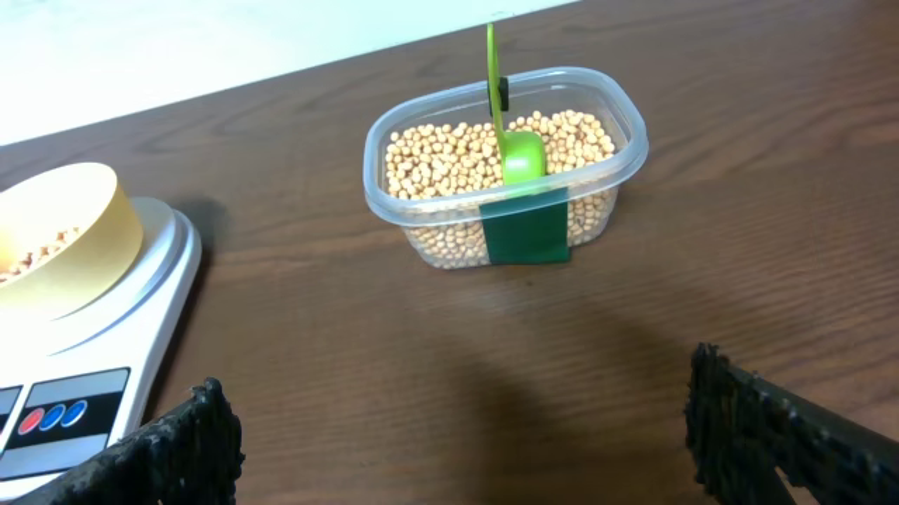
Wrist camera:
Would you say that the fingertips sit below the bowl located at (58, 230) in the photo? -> yes
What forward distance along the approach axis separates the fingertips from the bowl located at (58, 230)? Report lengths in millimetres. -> 241
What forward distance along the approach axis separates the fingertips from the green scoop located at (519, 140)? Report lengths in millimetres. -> 207
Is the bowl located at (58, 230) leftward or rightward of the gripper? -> left
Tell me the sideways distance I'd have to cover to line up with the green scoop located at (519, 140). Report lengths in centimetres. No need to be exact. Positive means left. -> -4
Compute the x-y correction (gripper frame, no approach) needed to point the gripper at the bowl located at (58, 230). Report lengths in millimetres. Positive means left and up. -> [293, -56]
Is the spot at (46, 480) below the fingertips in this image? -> yes
